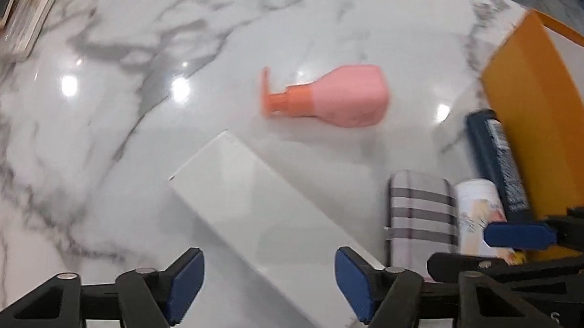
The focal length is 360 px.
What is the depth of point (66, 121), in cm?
27.5
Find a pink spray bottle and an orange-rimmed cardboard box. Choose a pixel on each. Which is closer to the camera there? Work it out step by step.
Pink spray bottle: pixel (351, 96), depth ≈ 27.0 cm
Orange-rimmed cardboard box: pixel (568, 104), depth ≈ 22.3 cm
Depths: 22.3 < 27.0
Answer: orange-rimmed cardboard box
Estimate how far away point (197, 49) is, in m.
0.33
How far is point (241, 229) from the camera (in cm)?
22.4
